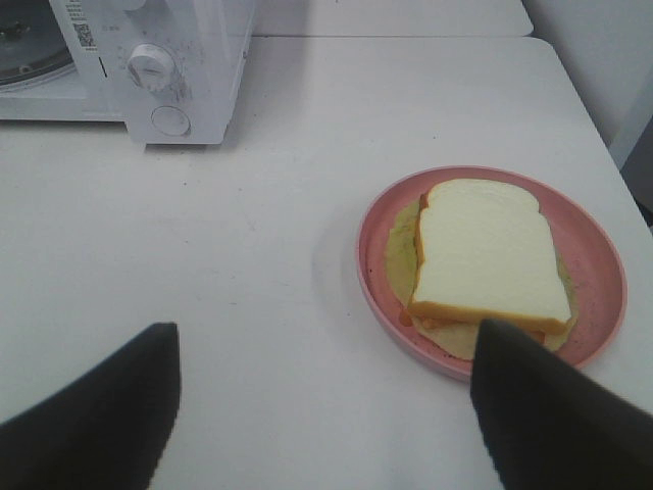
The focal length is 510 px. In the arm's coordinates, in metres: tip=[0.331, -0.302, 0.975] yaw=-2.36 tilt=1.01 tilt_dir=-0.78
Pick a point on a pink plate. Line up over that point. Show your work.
Pink plate: at (373, 253)
Going straight down, the gripper lands: below the image
Error right in the image ~ 0.043 m
Error up in the image ~ 0.191 m
Image right, in the arm's axes = (cos(yaw), sin(yaw)) = (cos(-2.36), sin(-2.36)) = (-0.710, -0.704)
Image up, in the arm's axes = (-sin(yaw), cos(yaw)) = (0.704, -0.710)
Move = error right * image right + error up * image up = 0.043 * (-0.710, -0.704) + 0.191 * (0.704, -0.710) = (0.104, -0.166) m
Goal = tip + move = (0.331, -0.302) + (0.104, -0.166) = (0.435, -0.468) m
Distance to move = sqrt(0.104**2 + (-0.166)**2) = 0.196 m
Lined up to begin with (within 0.02 m)? 0.196 >= 0.02, so no
